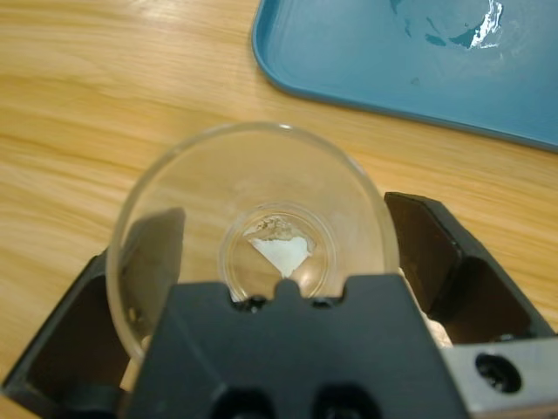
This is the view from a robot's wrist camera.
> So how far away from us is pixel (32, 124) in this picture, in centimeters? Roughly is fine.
About 17 centimeters
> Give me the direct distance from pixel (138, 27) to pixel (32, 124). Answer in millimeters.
About 96 millimeters
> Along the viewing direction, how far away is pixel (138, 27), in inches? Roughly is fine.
About 7 inches
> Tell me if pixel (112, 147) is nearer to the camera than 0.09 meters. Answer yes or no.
No
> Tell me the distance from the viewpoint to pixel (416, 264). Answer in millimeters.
About 94 millimeters
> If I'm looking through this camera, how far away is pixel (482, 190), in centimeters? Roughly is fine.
About 14 centimeters
